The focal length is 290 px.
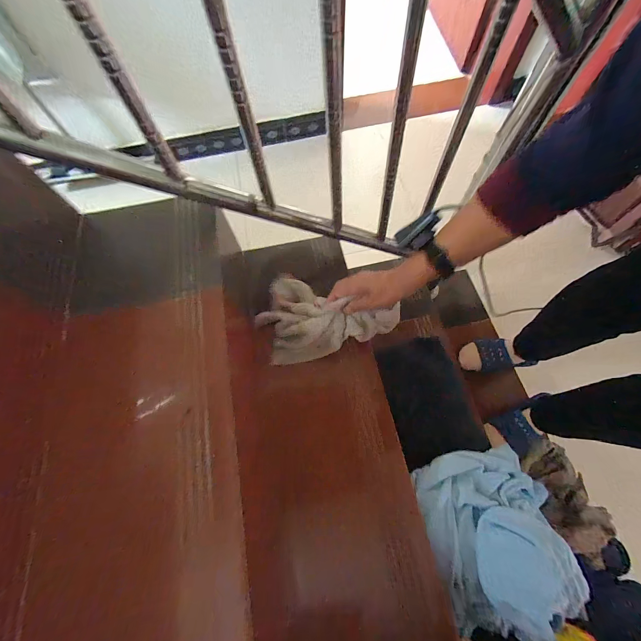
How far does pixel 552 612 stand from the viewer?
433 millimetres

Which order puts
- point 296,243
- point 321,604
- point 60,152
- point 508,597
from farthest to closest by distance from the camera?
point 296,243 > point 321,604 > point 508,597 > point 60,152

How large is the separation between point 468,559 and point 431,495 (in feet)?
0.325

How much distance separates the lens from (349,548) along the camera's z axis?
0.586m

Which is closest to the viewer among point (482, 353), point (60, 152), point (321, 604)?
point (60, 152)

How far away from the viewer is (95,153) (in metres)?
0.377

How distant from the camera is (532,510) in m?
0.558

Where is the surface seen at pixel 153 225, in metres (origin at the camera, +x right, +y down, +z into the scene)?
(-0.321, -0.184, 0.560)

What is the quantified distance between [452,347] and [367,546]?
0.575 meters

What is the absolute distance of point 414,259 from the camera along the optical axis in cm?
44.2

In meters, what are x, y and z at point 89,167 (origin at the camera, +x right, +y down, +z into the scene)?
(-0.305, -0.203, 0.383)

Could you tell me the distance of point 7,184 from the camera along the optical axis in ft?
1.388

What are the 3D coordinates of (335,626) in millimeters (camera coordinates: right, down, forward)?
(25, 514, 488)

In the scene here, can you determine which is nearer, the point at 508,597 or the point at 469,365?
the point at 508,597

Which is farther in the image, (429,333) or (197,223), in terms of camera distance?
(429,333)

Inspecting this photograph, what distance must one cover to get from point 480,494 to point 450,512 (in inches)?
2.94

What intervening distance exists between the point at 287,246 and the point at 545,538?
2.469 feet

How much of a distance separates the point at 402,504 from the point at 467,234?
1.906ft

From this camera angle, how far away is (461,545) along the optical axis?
0.488 meters

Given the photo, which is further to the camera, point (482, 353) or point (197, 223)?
point (482, 353)

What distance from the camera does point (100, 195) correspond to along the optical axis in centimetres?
49.2

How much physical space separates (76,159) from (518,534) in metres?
0.880

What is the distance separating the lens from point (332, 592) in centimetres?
52.5
